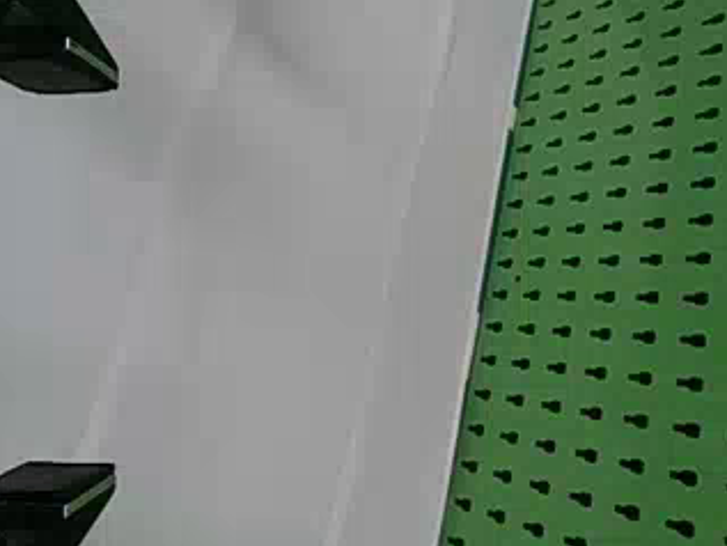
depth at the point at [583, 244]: 68.3 cm
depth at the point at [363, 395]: 56.7 cm
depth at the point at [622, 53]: 74.8 cm
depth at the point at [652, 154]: 66.3 cm
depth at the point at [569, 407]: 61.6 cm
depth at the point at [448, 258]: 69.3 cm
